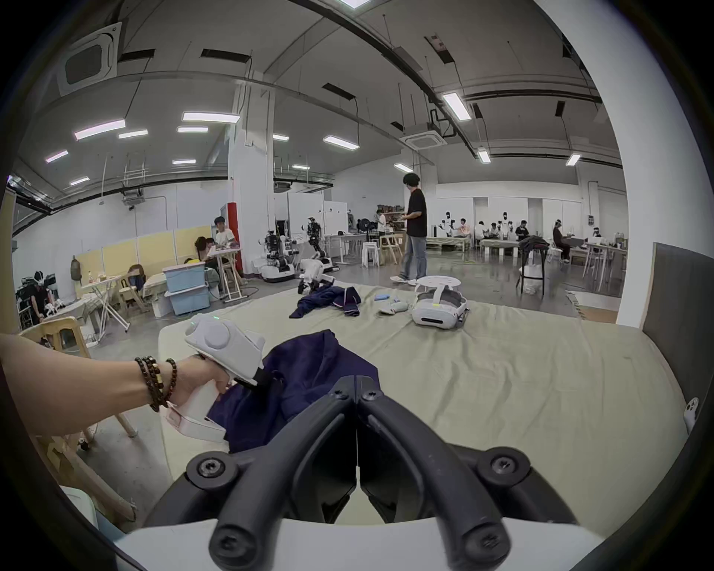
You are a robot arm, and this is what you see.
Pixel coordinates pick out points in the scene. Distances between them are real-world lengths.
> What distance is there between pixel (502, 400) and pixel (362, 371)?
314 millimeters
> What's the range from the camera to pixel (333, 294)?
945 millimeters
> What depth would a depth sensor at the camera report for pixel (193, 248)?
3898 millimeters
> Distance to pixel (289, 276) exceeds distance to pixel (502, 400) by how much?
3407 millimeters
